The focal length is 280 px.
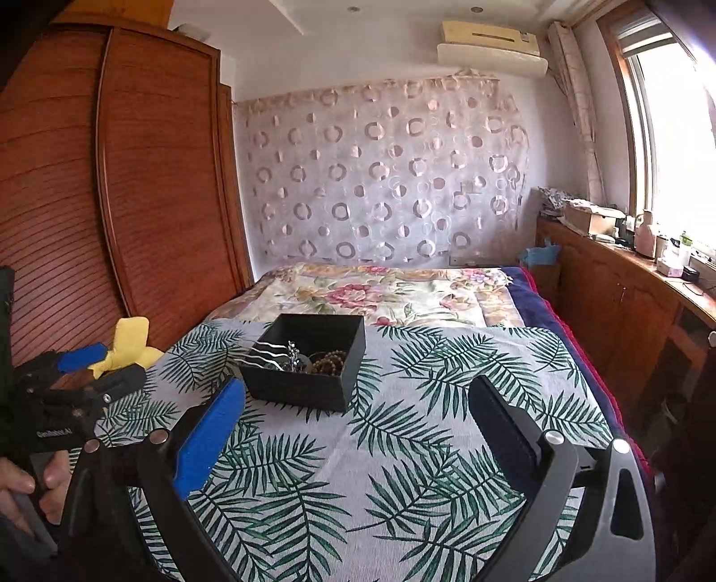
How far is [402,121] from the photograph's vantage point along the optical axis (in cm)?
171.9

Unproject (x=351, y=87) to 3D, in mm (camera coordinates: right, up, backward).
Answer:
(-40, 1654, -1660)

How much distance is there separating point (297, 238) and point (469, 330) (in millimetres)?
2070

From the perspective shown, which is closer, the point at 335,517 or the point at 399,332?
the point at 335,517

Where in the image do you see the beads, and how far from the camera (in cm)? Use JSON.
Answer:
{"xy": [331, 361], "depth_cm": 33.6}

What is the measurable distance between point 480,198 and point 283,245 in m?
1.68

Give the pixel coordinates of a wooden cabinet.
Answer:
(627, 296)

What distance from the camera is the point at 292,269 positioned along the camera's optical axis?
5.067 ft

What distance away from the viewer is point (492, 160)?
169.4 centimetres

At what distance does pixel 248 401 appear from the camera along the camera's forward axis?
0.32 meters

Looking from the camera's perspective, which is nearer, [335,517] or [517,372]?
[335,517]

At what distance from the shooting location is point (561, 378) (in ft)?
0.92

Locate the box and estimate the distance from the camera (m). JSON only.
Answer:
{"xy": [304, 390], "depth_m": 0.290}

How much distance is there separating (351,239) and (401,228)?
409 mm

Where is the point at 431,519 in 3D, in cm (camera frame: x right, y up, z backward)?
(6.2, -18.0, -16.9)

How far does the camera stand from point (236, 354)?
415 millimetres

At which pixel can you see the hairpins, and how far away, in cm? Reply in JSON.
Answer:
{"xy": [264, 354], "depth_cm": 35.0}

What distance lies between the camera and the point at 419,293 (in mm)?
1241

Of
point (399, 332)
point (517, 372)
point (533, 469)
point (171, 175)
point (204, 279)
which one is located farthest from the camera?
point (204, 279)

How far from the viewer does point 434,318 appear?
1023 mm

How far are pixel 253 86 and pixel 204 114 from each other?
122.4cm
